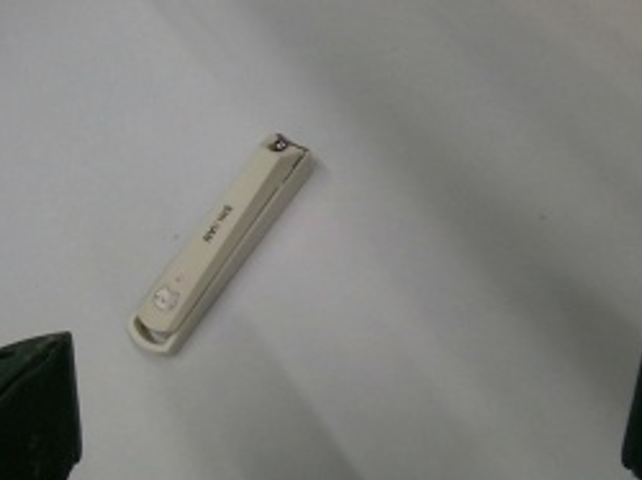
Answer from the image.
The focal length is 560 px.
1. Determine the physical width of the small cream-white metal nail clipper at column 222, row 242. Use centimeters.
My estimate is 1.4 centimeters.
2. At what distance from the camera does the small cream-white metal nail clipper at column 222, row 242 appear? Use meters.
Depth: 0.151 meters.
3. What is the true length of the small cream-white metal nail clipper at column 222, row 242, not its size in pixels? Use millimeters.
Roughly 71 millimeters at its longest.
